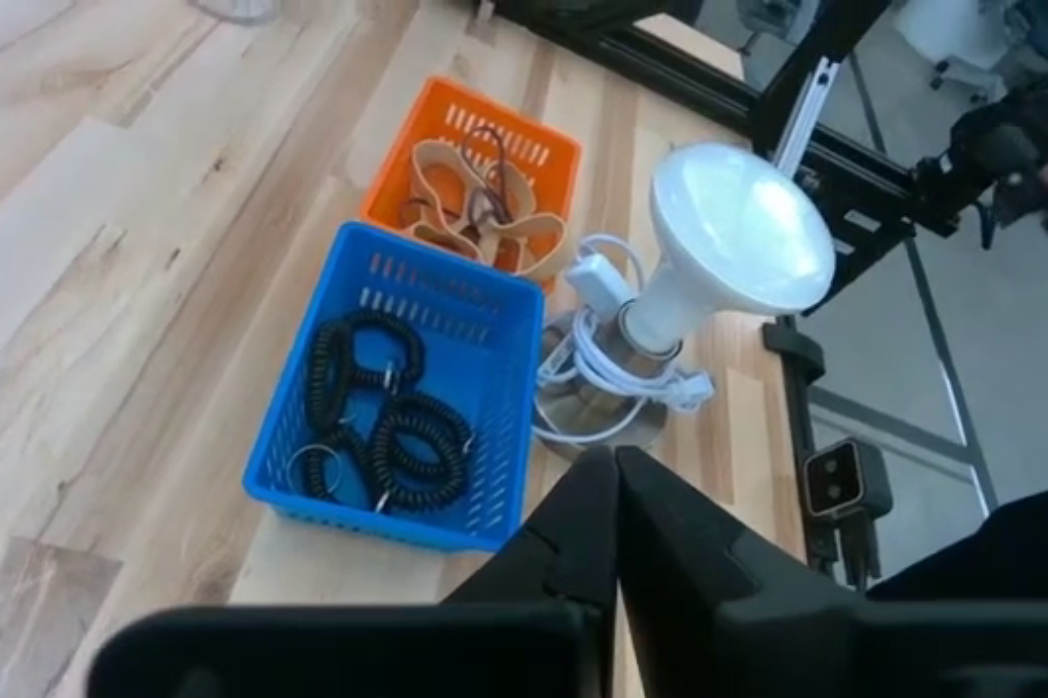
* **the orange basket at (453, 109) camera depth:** 44 centimetres
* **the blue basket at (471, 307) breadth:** 11 centimetres
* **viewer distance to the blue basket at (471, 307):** 37 centimetres
